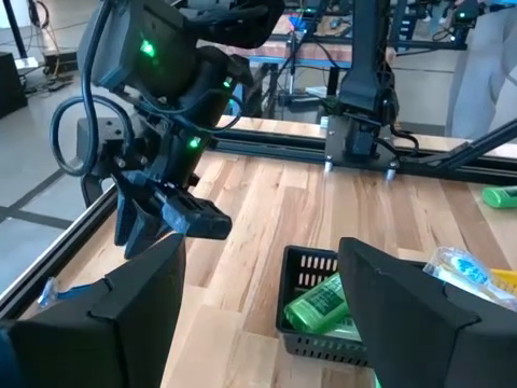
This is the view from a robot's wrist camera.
Next target the black basket at pixel (309,264): what gripper-frame move gets the fingertips there? 7.6 centimetres to the right; 14.9 centimetres down; 24.6 centimetres forward
